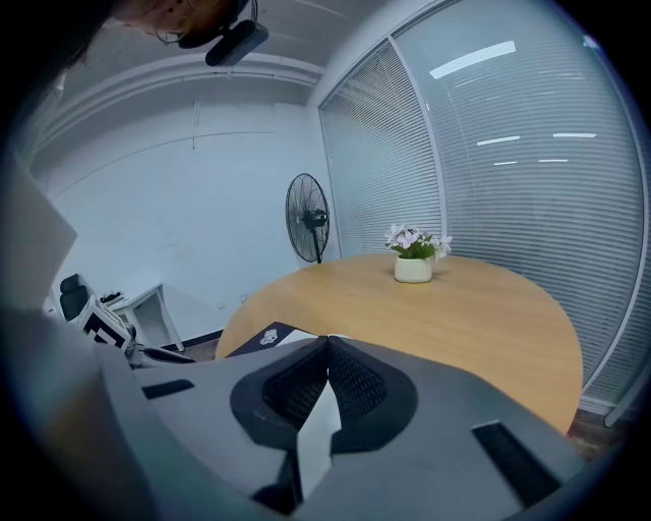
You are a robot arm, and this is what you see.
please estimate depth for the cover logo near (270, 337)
approx. 0.293 m
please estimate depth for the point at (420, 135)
approx. 0.715 m
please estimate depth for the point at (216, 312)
approx. 1.375 m
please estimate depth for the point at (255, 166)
approx. 1.414 m
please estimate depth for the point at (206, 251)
approx. 1.298 m
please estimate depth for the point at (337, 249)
approx. 1.753 m
